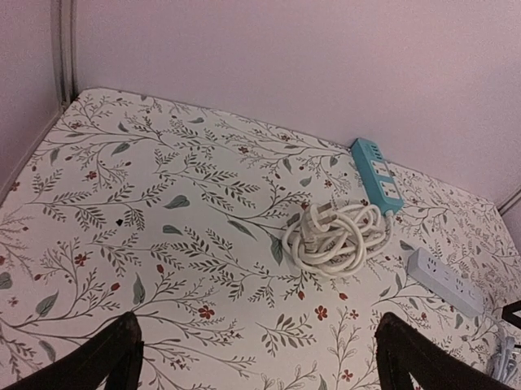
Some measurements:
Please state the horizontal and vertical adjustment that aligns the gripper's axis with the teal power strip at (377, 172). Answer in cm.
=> 20.4 cm to the right, then 7.3 cm down
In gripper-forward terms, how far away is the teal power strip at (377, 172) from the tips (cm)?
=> 35.9 cm
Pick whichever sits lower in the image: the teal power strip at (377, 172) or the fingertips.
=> the fingertips
